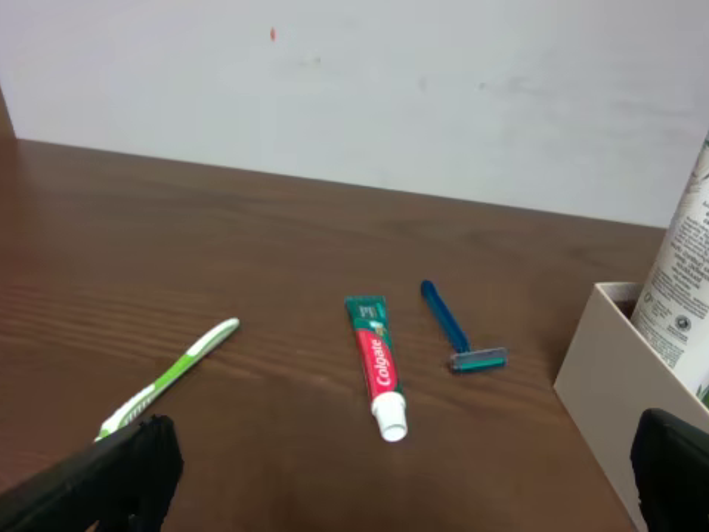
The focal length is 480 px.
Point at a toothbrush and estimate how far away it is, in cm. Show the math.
Position in the image: (133, 407)
Edges: (95, 441), (235, 319)
Apparent size = √((235 − 95)² + (441 − 319)²) = 186 px
Actual size ≈ 11.8 cm
Distance from the camera = focal length × actual size / apparent size = 480 × 11.8 / 186 = 30.5 cm
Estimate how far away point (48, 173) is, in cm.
56.3
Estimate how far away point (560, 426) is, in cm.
32.0
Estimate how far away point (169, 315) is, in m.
0.374
